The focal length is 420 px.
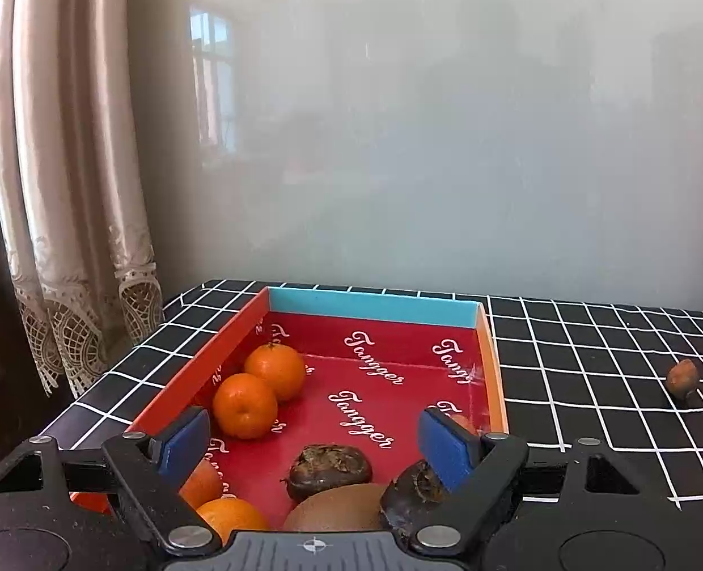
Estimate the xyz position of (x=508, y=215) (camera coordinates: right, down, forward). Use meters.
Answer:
(0.181, -0.081, 0.459)

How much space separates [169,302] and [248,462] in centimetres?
38.0

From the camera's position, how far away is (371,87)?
44.2 cm

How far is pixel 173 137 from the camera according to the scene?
50.4 centimetres

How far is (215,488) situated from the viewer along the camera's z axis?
0.586 feet

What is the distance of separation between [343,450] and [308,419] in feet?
0.231

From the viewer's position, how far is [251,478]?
0.211 m

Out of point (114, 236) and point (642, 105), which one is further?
point (114, 236)

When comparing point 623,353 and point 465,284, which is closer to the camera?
point 623,353

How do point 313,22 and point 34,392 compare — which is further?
point 34,392

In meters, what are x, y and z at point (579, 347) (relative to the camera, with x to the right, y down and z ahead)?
(0.212, 0.053, 0.348)

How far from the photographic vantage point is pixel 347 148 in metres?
0.472

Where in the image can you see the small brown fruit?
(682, 375)

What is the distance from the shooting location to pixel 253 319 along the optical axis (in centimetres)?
29.9

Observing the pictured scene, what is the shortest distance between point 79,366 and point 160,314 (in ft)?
0.435

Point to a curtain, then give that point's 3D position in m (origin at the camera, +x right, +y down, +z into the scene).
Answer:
(66, 148), at (-0.336, -0.172, 0.406)

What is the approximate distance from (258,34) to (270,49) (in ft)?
0.086

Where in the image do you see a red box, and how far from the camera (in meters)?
(492, 369), 0.222 meters

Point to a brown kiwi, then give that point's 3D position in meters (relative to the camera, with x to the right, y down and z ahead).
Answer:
[338, 508], at (-0.004, 0.084, 0.144)

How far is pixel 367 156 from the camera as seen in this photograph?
1.543ft

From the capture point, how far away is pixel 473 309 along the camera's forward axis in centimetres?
29.6
